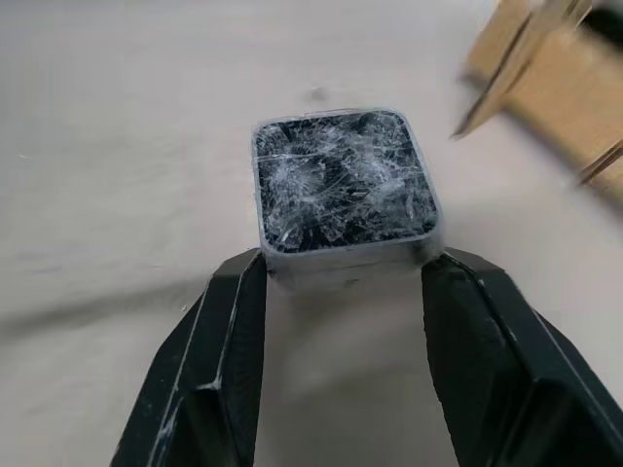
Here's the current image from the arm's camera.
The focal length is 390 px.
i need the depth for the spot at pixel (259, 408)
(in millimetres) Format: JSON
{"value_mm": 86}
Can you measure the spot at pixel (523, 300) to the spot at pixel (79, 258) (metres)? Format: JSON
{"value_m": 0.114}
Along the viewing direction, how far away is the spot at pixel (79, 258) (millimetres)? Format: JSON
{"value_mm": 113}
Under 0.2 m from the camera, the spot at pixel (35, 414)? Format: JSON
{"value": true}
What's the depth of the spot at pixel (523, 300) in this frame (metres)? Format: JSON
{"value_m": 0.068}
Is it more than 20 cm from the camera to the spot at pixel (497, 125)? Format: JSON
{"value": false}
